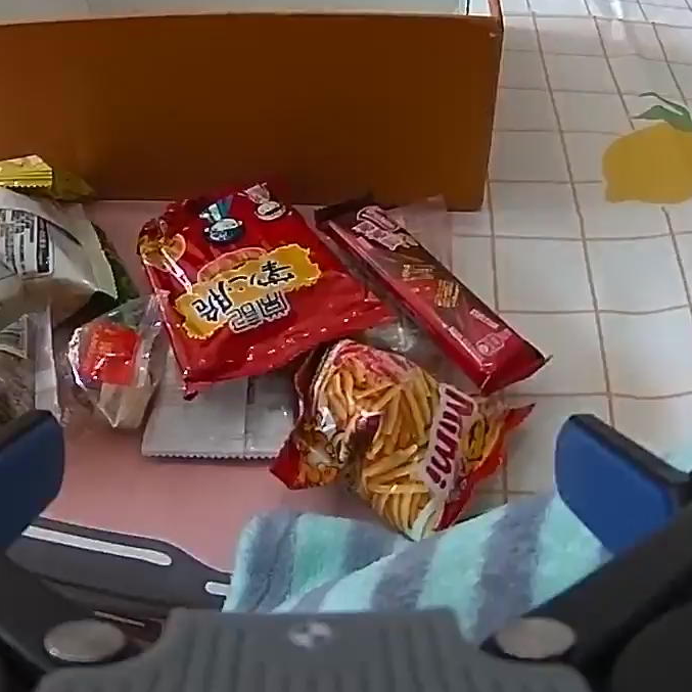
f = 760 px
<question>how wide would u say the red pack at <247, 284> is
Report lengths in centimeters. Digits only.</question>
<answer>7.7</answer>
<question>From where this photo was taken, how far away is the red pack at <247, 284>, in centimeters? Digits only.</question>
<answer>31.6</answer>
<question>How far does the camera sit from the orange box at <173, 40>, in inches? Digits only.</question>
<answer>13.7</answer>
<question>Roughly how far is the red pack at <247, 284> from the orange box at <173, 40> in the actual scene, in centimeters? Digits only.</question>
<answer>12.5</answer>
